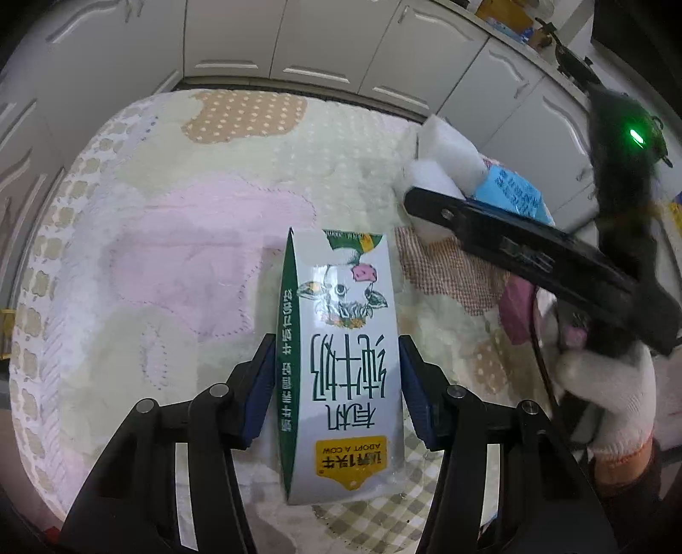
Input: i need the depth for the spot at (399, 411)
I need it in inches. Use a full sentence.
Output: Measured from the camera, the spot at (399, 411) is 3.5 inches away.
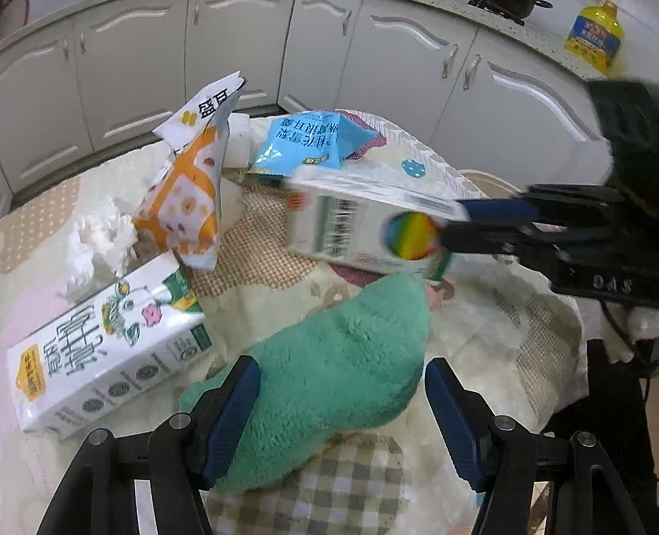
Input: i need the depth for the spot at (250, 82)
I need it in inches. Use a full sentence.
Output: Measured from the camera, the spot at (250, 82) is 47.5 inches away.
